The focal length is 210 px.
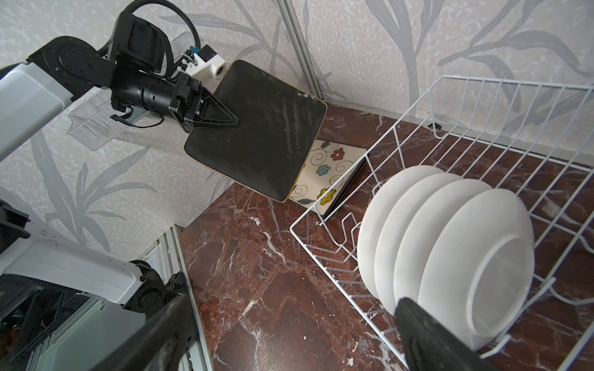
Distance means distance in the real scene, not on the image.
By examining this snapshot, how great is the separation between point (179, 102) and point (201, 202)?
522 millimetres

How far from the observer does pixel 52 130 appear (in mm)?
509

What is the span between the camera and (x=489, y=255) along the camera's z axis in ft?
0.68

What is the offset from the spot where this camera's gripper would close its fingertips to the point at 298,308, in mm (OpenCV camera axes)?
(19, 173, 315)

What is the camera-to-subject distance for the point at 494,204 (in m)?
0.22

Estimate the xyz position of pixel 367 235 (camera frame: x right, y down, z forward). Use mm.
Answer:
(99, 58, 266)

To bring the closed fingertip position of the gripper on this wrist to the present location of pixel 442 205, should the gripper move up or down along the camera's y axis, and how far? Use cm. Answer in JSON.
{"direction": "up", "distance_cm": 3.1}

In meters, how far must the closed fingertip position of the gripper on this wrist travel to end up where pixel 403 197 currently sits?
0.21

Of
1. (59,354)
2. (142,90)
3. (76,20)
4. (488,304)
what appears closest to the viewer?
(488,304)

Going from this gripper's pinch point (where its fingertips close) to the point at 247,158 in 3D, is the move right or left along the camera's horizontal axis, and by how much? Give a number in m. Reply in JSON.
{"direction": "left", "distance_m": 0.075}

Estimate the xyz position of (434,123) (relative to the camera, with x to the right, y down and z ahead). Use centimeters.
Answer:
(34.7, -14.1, 49.8)

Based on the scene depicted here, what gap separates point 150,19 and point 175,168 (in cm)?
38.1

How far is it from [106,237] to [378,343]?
31.67 inches

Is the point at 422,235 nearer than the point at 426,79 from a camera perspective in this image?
Yes

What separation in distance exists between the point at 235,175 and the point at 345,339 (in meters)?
0.32

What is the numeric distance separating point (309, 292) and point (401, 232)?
250 mm

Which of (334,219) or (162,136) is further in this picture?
(162,136)

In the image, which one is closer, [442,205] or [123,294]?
[442,205]

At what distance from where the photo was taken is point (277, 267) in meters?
0.48

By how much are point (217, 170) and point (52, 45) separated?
0.817ft

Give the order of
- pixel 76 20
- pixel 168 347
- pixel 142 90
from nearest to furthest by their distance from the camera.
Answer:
pixel 168 347
pixel 142 90
pixel 76 20

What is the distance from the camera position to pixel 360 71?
0.63 m

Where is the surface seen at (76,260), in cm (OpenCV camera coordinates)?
(-35.4, 11.5, 34.7)

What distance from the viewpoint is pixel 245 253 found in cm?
54.8

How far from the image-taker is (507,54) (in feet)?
1.21

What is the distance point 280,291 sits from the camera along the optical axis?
446 mm

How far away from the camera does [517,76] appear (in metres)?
0.38
